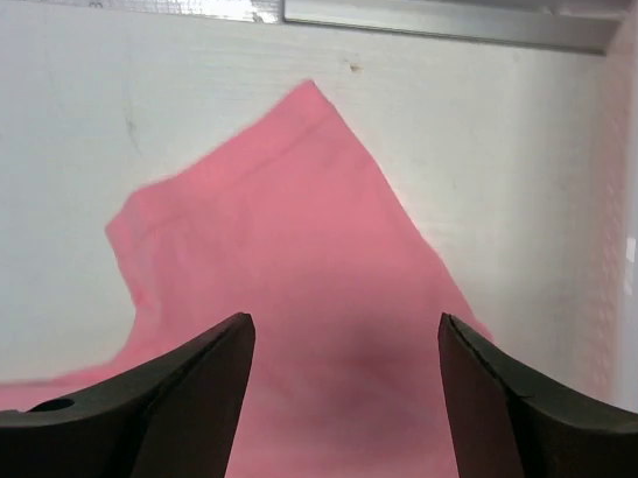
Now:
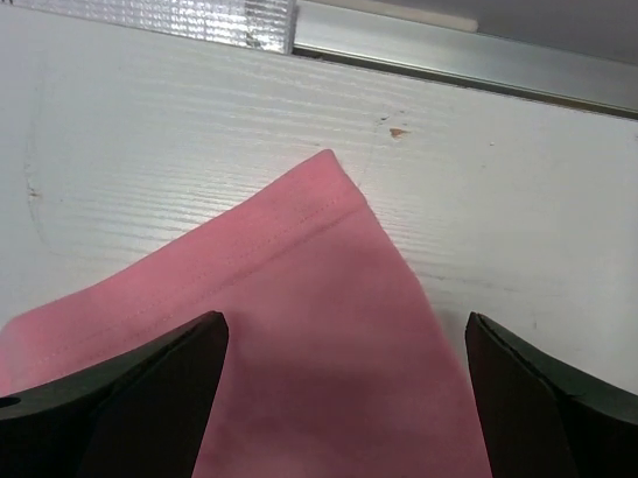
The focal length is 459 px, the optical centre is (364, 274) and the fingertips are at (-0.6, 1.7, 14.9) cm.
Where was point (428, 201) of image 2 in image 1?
[378, 111]
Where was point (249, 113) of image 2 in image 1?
[259, 63]
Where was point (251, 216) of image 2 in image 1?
[266, 126]
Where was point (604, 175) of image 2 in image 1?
[495, 85]
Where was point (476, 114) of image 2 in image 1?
[405, 52]
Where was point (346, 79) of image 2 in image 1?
[320, 37]
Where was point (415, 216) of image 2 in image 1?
[370, 121]
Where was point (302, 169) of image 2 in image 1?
[295, 94]
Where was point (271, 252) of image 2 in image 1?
[280, 148]
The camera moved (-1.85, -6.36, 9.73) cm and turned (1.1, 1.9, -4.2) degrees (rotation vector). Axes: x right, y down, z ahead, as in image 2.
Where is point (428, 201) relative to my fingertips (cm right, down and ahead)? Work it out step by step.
Same point in image 1: (378, 111)
Lens distortion: small
With the camera's turn undone = (378, 111) rotated by (-1.1, -1.9, 4.2) degrees = (374, 122)
Shift in y = 122 − 201 = -79 px
Pixels from centre = 122 − 274 = -152 px
Depth = (focal length × move down − pixels from centre × move ahead) ÷ shift = (459 × (-6.36) − (-152) × 9.73) ÷ (-79) = (-2919.24 − (-1478.96)) ÷ (-79) = -1440.28 ÷ (-79) = 18.2 cm
Right of the camera = (x − centre x) × depth ÷ focal length = (428 − 364) × 18.2 ÷ 459 = 2.5 cm
Down from the camera = (y − centre y) × depth ÷ focal length = (201 − 274) × 18.2 ÷ 459 = -2.9 cm
Offset = (right, down, depth) − fingertips = (2.5, -2.9, 18.2) − (-0.6, 1.7, 14.9) = (3.1, -4.6, 3.3) cm
Would the fingertips close on that exact spot? no
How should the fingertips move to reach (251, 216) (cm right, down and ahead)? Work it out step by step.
Same point in image 1: (266, 126)
Lens distortion: small
With the camera's turn undone = (266, 126) rotated by (-1.1, -1.9, 4.2) degrees = (261, 127)
Shift in y = 127 − 216 = -89 px
Pixels from centre = 127 − 274 = -147 px
Depth = (focal length × move down − pixels from centre × move ahead) ÷ shift = (459 × (-6.36) − (-147) × 9.73) ÷ (-89) = (-2919.24 − (-1430.31)) ÷ (-89) = -1488.93 ÷ (-89) = 16.7 cm
Right of the camera = (x − centre x) × depth ÷ focal length = (251 − 364) × 16.7 ÷ 459 = -4.1 cm
Down from the camera = (y − centre y) × depth ÷ focal length = (216 − 274) × 16.7 ÷ 459 = -2.1 cm
Offset = (right, down, depth) − fingertips = (-4.1, -2.1, 16.7) − (-0.6, 1.7, 14.9) = (-3.5, -3.8, 1.8) cm
Would the fingertips close on that exact spot? no
